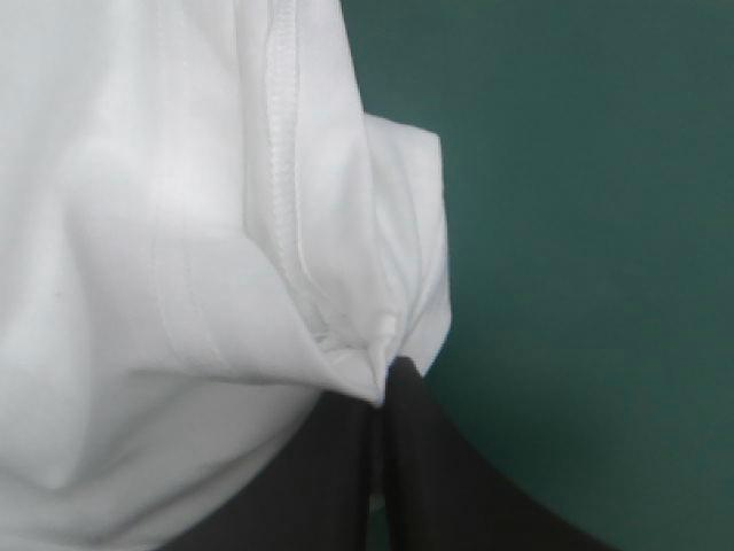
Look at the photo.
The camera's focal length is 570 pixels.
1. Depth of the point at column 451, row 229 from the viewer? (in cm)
16.2
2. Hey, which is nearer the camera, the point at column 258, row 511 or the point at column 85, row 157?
point at column 258, row 511
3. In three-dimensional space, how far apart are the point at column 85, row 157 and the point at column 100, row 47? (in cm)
3.2
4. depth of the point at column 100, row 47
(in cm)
15.7
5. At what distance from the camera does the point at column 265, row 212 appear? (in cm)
14.2
